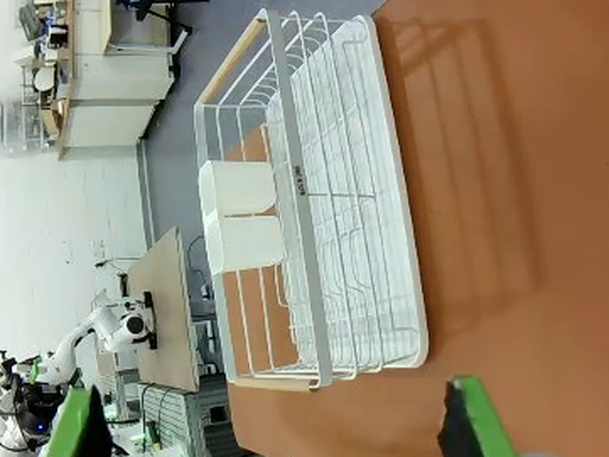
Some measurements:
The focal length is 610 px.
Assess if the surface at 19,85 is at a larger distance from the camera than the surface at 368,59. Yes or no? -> Yes.
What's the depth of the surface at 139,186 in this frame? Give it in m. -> 4.16 m.
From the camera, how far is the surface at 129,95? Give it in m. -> 3.96 m.
